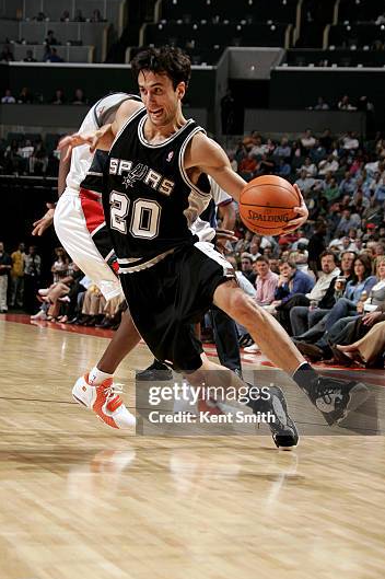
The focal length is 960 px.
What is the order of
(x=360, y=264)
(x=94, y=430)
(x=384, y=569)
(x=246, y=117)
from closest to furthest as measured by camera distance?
(x=384, y=569) → (x=94, y=430) → (x=360, y=264) → (x=246, y=117)

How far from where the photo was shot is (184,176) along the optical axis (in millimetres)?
4274

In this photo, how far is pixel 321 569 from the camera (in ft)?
8.43

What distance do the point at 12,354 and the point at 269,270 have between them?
3748 mm

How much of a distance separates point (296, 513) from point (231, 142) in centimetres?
2154

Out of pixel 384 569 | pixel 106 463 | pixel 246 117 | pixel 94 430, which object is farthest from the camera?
pixel 246 117

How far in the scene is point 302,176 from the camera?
19.8 meters

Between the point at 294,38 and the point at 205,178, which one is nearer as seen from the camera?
the point at 205,178

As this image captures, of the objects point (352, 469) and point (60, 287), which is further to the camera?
point (60, 287)

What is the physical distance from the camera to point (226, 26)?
2663 cm

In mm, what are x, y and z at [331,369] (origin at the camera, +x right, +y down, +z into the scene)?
(1356, 776, 9296)

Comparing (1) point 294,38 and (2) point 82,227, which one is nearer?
(2) point 82,227

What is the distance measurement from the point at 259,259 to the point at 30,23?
19.0 metres

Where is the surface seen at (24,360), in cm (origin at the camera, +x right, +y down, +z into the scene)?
(-151, 64, 861)

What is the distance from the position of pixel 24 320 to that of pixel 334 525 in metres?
13.1

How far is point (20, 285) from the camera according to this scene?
20323 millimetres

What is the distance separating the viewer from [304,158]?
21129 mm

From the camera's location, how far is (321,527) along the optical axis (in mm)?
3064

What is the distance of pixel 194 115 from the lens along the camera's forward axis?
81.3 ft

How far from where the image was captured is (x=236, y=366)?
644 cm

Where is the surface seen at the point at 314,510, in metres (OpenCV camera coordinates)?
(0.42, 0.76, 3.30)

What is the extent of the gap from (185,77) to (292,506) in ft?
6.53

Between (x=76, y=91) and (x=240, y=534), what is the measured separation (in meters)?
24.2
